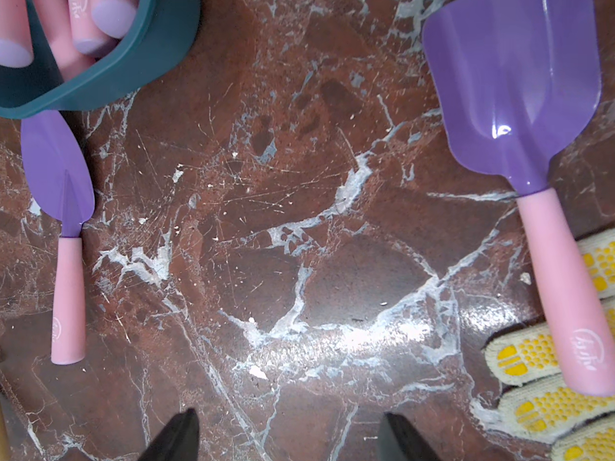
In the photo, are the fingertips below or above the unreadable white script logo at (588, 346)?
below
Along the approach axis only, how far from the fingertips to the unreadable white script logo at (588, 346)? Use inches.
2.5 in
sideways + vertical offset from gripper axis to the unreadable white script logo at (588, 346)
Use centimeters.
right 15.2 cm, down 3.2 cm
